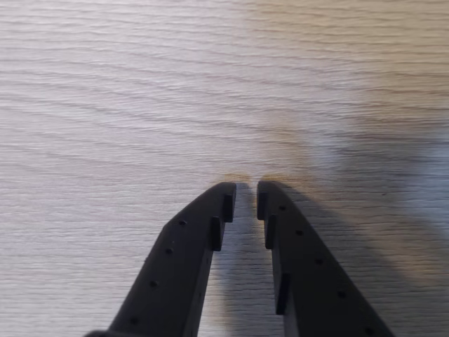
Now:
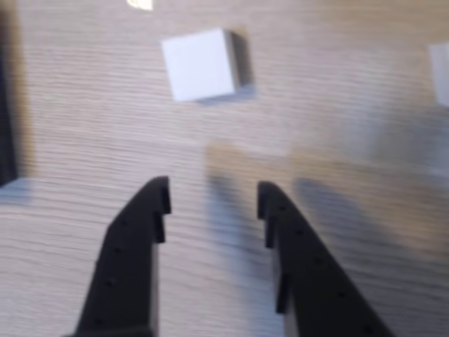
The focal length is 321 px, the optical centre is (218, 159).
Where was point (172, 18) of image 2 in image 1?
out of view
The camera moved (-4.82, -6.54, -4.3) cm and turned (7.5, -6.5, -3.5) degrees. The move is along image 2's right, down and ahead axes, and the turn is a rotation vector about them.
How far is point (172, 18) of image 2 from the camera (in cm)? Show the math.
Same point in image 1: out of view, so can't triangulate
Depth ≈ 15.6 cm
